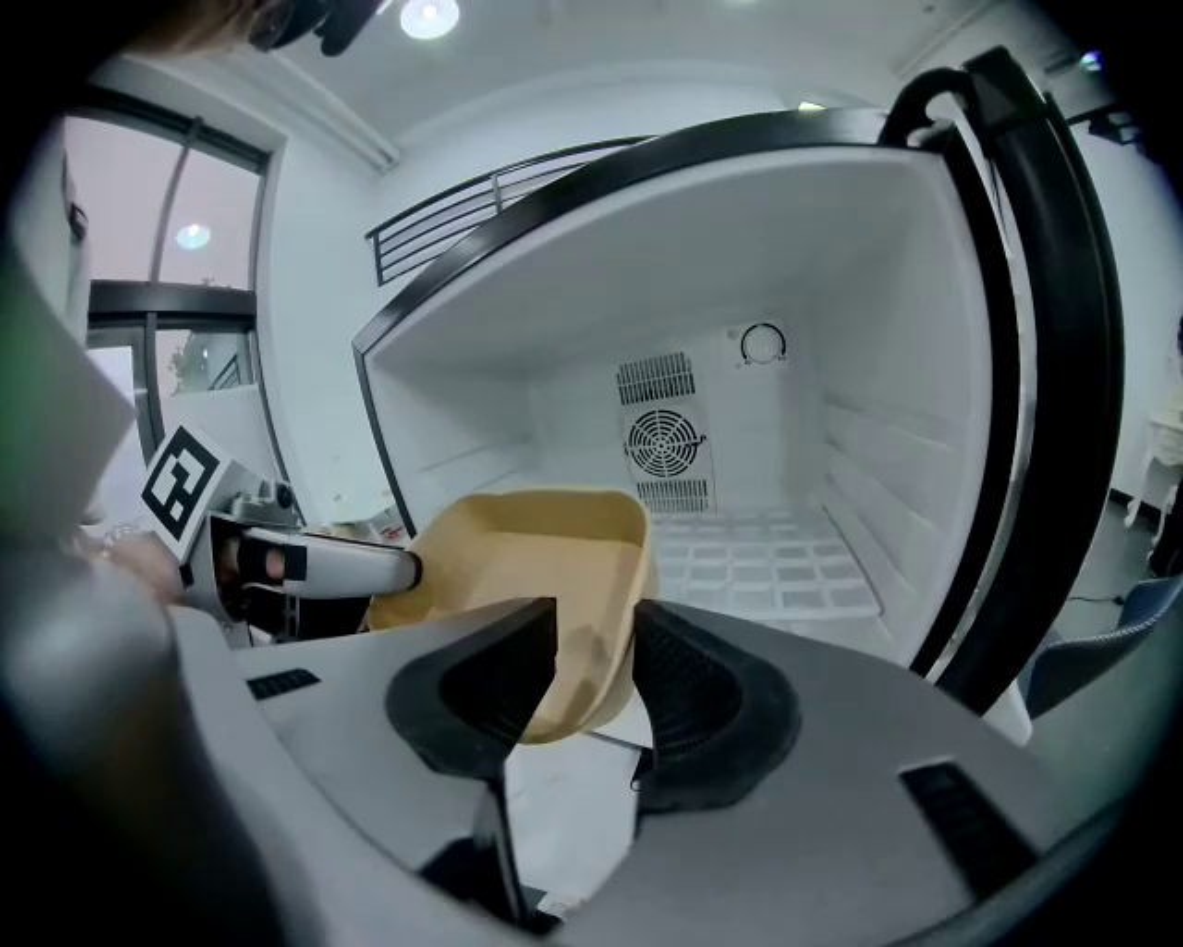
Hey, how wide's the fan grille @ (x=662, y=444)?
About 8.1 cm across.
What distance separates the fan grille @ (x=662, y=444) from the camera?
The depth is 31.6 cm.
